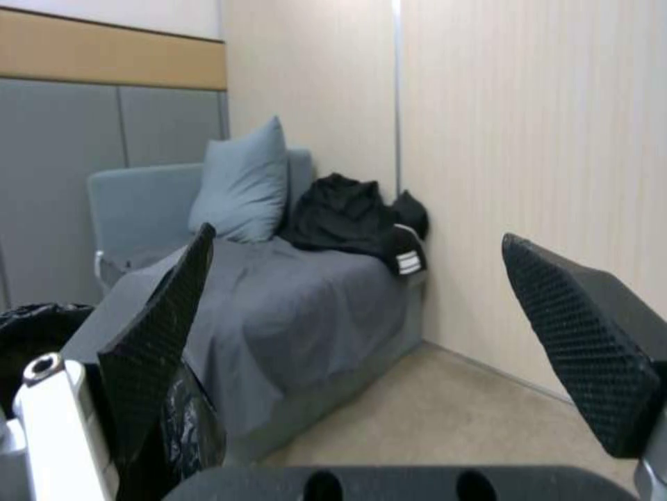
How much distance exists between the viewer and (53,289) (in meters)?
1.607

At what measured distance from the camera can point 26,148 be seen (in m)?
1.490

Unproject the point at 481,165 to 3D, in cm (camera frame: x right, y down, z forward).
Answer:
(40.6, -18.0, 95.2)

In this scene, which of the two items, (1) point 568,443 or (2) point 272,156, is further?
(2) point 272,156

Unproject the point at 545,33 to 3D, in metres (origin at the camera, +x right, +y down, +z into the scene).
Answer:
(0.494, -0.386, 0.798)

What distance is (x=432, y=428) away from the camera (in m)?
0.796

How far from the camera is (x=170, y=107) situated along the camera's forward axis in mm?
1824

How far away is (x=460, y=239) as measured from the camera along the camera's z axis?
102.4 cm

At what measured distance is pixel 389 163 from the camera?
119.1 centimetres

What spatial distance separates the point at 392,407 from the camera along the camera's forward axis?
2.905ft

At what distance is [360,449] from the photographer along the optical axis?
764 millimetres

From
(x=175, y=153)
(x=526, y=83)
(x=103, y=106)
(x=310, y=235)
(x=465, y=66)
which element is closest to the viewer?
(x=526, y=83)

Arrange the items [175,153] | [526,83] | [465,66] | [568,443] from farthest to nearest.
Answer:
1. [175,153]
2. [465,66]
3. [526,83]
4. [568,443]

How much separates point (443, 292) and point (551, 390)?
34.7 cm

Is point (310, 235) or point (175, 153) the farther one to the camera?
point (175, 153)

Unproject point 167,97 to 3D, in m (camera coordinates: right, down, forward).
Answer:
(-0.900, -0.619, 1.809)

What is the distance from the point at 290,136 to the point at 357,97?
0.462 meters

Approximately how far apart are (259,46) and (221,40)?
0.381 metres

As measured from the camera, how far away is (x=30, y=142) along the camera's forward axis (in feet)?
4.905

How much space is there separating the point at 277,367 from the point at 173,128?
154.4cm

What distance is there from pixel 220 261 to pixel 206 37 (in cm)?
135.7

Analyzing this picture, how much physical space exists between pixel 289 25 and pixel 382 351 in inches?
46.47

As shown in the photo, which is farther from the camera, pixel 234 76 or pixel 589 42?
pixel 234 76
